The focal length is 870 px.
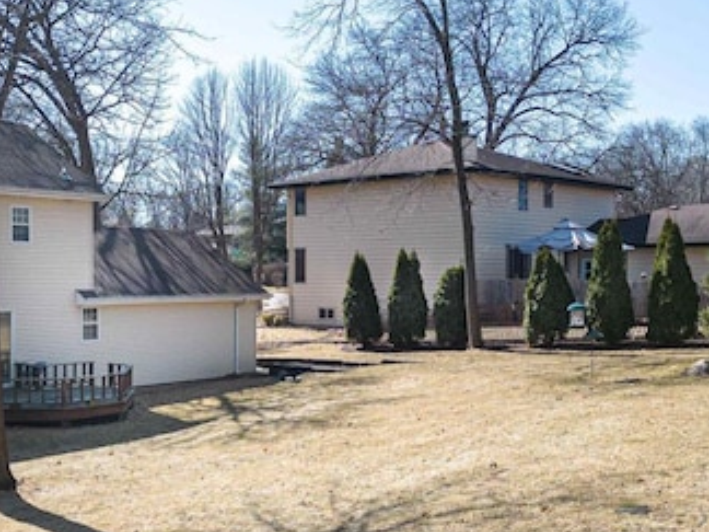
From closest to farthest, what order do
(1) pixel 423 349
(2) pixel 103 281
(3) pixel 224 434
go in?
(3) pixel 224 434, (2) pixel 103 281, (1) pixel 423 349

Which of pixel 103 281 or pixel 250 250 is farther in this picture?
pixel 250 250

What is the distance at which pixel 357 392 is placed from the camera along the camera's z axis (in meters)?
17.2

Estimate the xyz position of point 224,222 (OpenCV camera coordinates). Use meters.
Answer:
(-8.32, -2.79, 55.26)

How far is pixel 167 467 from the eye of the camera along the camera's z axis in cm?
1163

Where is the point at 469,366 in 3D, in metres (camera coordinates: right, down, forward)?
(2.46, 2.21, 19.56)

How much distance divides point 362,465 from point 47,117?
23.0 metres

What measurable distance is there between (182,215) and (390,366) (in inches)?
1480

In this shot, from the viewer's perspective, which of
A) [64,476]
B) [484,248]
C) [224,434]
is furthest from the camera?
[484,248]

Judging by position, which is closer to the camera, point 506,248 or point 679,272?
point 679,272

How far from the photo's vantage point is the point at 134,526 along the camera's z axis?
8401mm

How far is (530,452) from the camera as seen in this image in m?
9.66

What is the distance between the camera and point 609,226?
75.3ft

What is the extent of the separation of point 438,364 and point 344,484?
454 inches

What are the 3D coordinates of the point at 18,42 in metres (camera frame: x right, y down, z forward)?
(-4.10, -2.74, 10.33)

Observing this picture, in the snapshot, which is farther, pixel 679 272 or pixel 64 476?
pixel 679 272

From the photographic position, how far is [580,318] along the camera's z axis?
27676mm

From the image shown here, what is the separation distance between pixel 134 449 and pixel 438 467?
18.7 feet

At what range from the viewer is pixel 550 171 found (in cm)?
3389

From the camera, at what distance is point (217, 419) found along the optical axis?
1579 cm

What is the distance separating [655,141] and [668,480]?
65.1 meters

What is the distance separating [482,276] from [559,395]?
17.2 meters

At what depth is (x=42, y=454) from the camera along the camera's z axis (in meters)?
13.1
